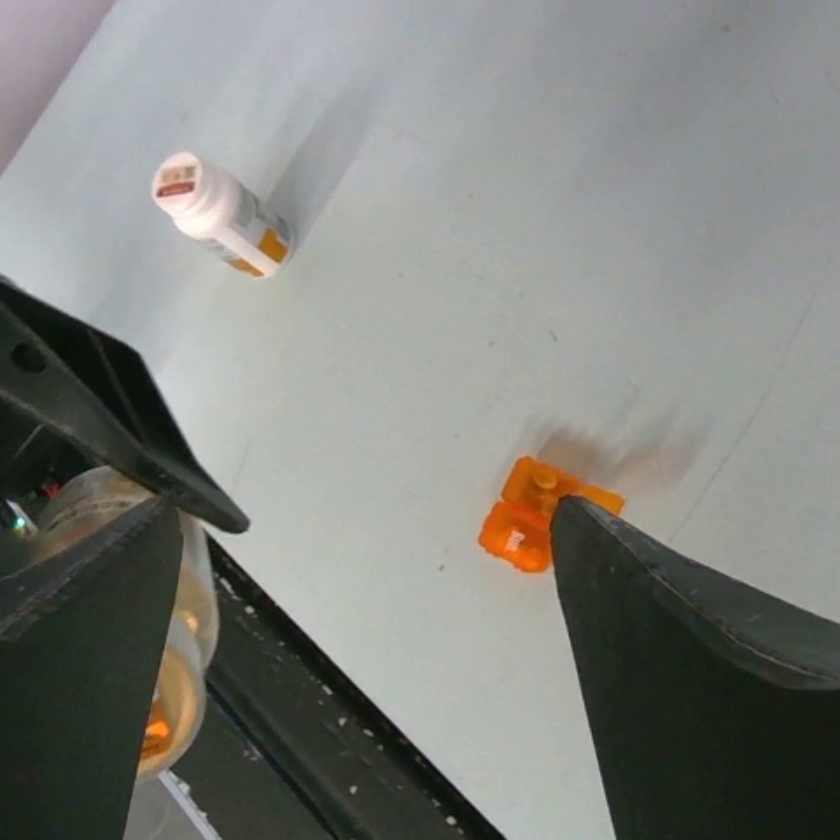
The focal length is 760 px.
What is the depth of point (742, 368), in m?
0.406
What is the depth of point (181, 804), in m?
0.491
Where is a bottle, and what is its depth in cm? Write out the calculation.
Position in the image: (221, 214)
Opposite edges: (160, 170), (286, 258)
Span in the image = √((286 − 160)² + (258 − 170)²) = 154 px
Physical span ≈ 10.7 cm
Depth = focal length × physical span ÷ span in the image = 760 × 10.7 ÷ 154 = 52.8 cm
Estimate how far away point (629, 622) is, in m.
0.104
